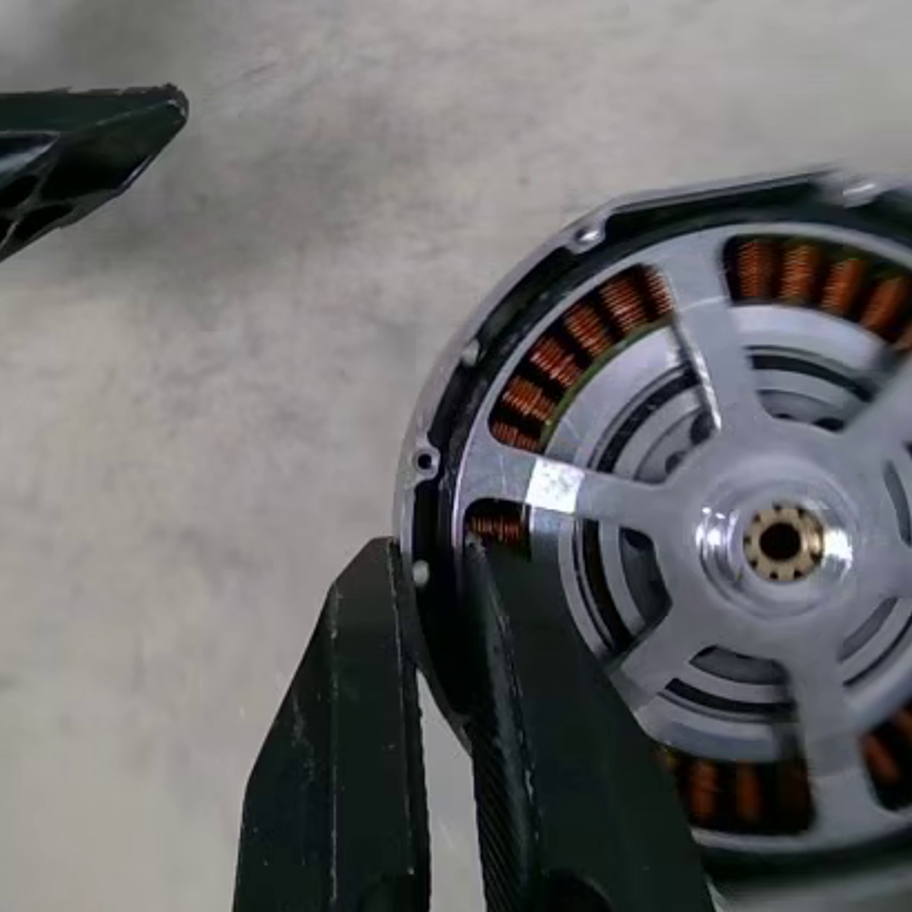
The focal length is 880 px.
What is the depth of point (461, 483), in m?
0.097
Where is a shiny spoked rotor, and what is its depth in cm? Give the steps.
Location: (748, 414)
Edge pixels: (728, 190), (728, 850)
Size in the image = 850 − 190 = 660 px
Physical size ≈ 6.9 cm
Depth = focal length × physical size ÷ size in the image = 880 × 6.9 ÷ 660 = 9.2 cm
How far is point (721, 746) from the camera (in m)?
0.093
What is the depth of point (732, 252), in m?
0.096
